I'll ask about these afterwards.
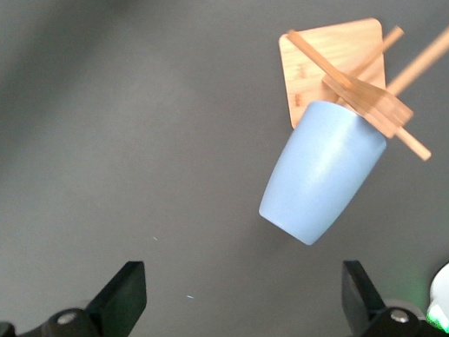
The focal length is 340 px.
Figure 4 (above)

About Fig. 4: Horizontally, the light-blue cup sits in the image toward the right.
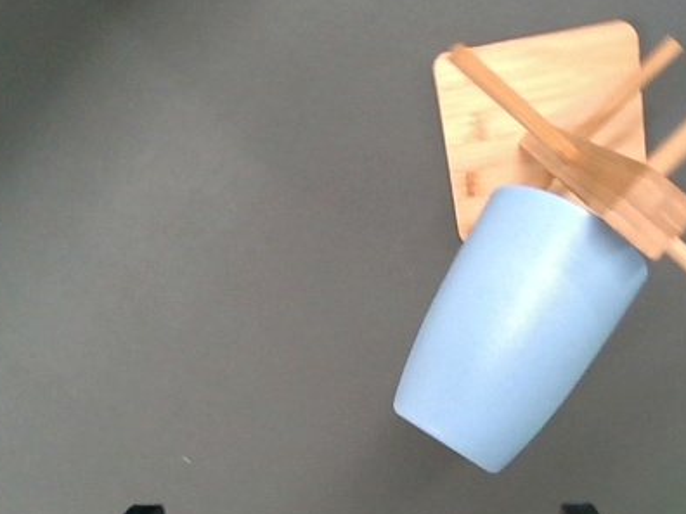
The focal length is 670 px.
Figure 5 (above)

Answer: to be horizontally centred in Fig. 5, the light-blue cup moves left.
